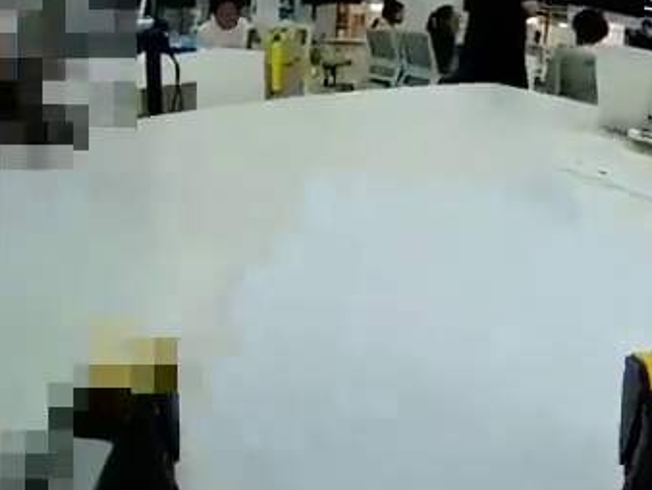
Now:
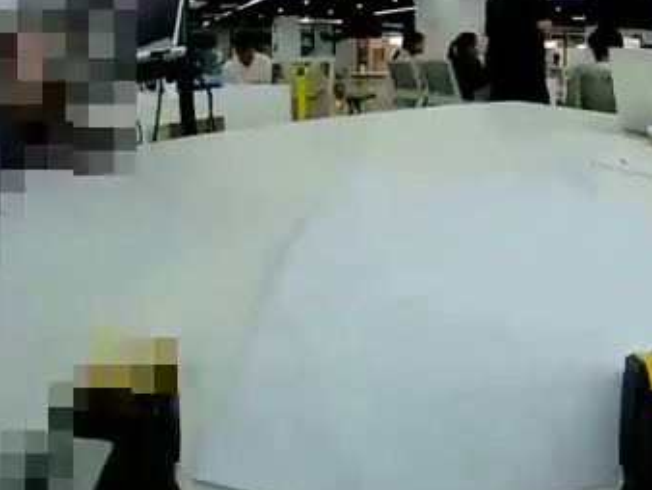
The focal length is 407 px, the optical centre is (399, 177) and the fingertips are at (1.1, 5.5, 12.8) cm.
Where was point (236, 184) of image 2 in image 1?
[212, 170]
